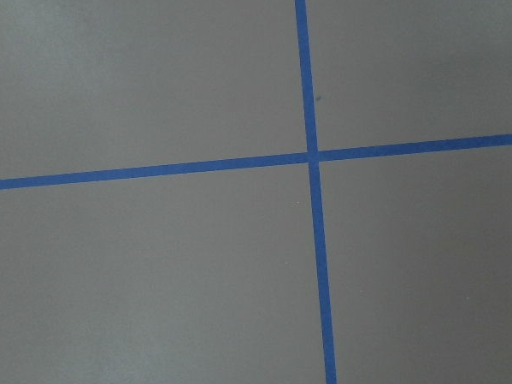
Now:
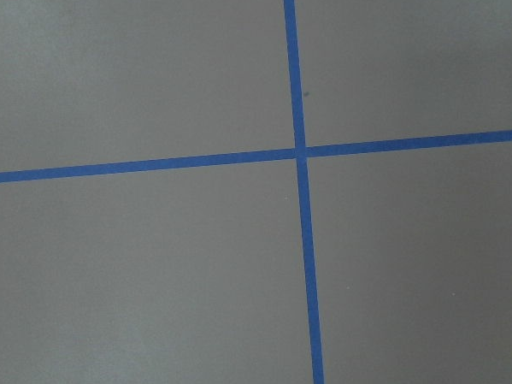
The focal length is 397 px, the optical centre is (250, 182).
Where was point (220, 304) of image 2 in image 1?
[233, 307]
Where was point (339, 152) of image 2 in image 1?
[351, 156]
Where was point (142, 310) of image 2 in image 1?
[156, 312]
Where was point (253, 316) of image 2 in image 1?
[266, 320]
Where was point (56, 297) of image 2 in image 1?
[73, 299]
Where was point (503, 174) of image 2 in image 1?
out of view
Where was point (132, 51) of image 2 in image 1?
[146, 58]
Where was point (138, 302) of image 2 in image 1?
[153, 305]
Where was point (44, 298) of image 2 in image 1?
[61, 301]
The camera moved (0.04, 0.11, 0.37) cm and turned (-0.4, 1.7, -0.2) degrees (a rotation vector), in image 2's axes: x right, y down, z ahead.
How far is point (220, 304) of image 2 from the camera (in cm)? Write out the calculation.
Same point in image 1: (233, 307)
Lens distortion: small
With the camera's turn undone = (233, 307) rotated by (0.4, -1.7, 0.2) degrees = (221, 304)
Disparity in x = 221 - 220 = 1 px, too small to triangulate
Depth ~ 38.5 cm
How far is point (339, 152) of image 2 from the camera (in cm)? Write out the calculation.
Same point in image 1: (351, 156)
Lens distortion: small
With the camera's turn undone = (351, 156) rotated by (0.4, -1.7, 0.2) degrees = (339, 154)
Disparity in y = 154 - 152 = 2 px, too small to triangulate
Depth ~ 37.4 cm
